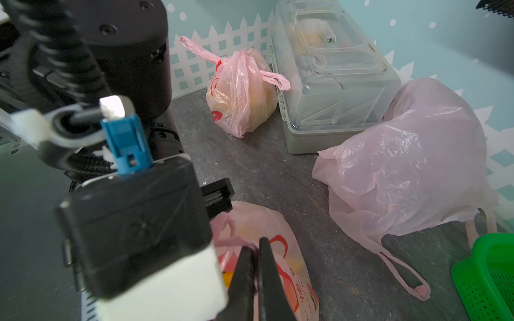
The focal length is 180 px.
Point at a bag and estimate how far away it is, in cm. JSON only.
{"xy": [241, 91], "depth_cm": 43.9}
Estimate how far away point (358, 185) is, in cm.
33.0
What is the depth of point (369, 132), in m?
0.32
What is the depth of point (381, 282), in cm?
35.2
